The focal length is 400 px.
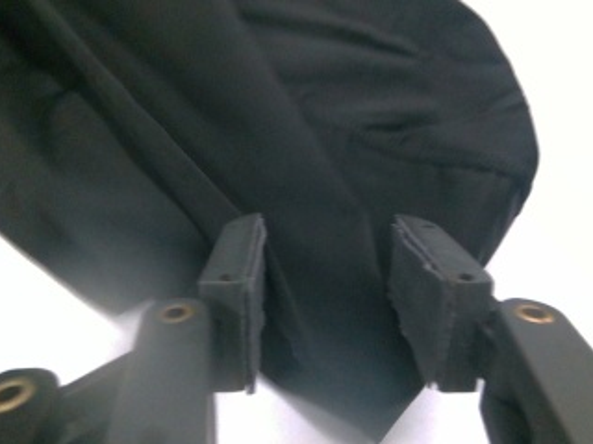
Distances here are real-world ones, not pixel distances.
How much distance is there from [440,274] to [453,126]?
112 millimetres

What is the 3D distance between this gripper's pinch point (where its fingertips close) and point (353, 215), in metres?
0.029

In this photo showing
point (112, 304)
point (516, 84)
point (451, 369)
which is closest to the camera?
point (451, 369)

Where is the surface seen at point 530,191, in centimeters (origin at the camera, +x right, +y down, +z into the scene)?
(9.1, -1.2, 15.7)

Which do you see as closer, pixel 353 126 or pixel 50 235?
pixel 50 235

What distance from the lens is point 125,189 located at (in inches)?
5.52

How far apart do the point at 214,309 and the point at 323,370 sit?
43mm

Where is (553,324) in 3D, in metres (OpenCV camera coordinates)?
(0.041, 0.017, 0.065)

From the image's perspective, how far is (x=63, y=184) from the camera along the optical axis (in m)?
0.138

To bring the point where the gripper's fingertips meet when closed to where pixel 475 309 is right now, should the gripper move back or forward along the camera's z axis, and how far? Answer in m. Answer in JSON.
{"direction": "back", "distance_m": 0.041}

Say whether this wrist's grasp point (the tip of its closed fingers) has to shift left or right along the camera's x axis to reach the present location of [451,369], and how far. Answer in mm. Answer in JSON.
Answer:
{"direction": "right", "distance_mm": 21}

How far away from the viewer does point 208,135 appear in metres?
0.150

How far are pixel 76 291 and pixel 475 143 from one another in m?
0.151

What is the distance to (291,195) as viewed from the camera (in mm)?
140

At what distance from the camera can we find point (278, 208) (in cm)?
13.7

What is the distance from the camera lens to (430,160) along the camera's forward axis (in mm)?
160

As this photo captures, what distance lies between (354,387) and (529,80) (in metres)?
0.182

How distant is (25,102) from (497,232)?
18.8 cm

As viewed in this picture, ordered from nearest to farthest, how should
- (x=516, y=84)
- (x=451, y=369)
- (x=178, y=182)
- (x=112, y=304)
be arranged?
(x=451, y=369) < (x=112, y=304) < (x=178, y=182) < (x=516, y=84)

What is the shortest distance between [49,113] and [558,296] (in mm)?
202

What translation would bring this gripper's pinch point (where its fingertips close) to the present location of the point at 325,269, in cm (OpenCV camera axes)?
(0.1, 0.8, 1.1)

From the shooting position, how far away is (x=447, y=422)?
4.48 inches

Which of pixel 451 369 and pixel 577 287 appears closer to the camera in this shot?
pixel 451 369

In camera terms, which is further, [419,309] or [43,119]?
[43,119]

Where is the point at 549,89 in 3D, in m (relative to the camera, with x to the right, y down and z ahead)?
(0.124, -0.065, 0.197)

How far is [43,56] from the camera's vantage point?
6.49 inches

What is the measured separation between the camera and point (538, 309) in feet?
0.224
